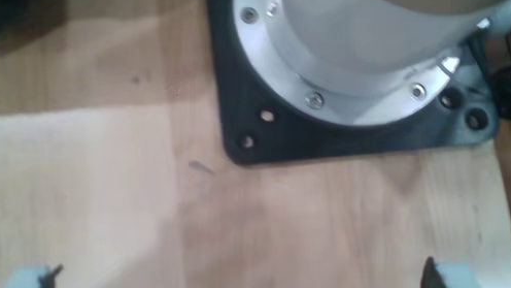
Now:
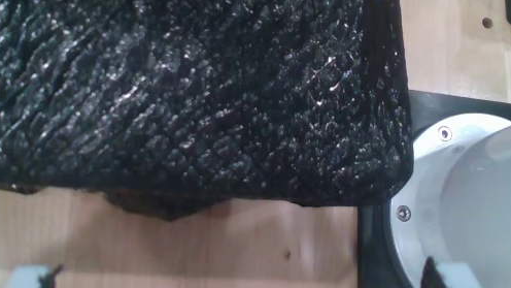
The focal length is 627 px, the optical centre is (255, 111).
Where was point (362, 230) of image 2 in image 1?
[214, 44]
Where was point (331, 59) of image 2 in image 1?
out of view
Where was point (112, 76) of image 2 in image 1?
out of view
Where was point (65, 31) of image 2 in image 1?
out of view
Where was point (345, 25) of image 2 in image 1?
out of view
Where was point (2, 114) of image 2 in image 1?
out of view
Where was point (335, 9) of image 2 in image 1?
out of view
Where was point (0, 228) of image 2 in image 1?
out of view
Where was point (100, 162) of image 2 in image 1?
out of view
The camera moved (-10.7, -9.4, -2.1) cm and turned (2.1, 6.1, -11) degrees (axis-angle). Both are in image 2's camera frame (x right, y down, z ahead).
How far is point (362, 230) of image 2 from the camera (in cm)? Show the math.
Same point in image 1: (214, 44)
Lens distortion: small
With the camera's turn undone = (214, 44) rotated by (-2.1, -6.1, 11) degrees = (158, 53)
Parallax in x = 158 - 362 = -204 px
Pixels from centre = 158 - 255 = -97 px
Depth = (focal length · move right - pixels from centre · move ahead) / parallax = (627 · (-10.7) - (-97) · (-2.1)) / (-204) = (-6708.9 - 203.7) / (-204) = -6912.6 / (-204) = 33.9 cm
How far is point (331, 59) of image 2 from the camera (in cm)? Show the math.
Same point in image 1: out of view, so can't triangulate
Estimated depth ≈ 24.9 cm
